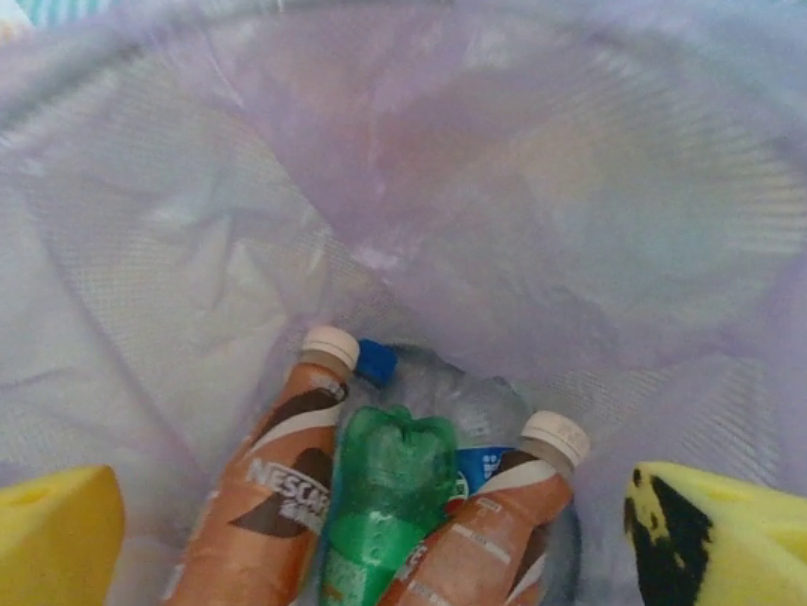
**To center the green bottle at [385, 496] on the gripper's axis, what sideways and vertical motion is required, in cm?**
0.9 cm right; 15.4 cm down.

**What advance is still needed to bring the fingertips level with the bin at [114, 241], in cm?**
12.0 cm forward.

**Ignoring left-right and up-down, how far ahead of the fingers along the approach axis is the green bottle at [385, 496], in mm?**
Approximately 144 mm.

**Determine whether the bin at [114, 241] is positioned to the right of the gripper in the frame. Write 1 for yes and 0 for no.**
0

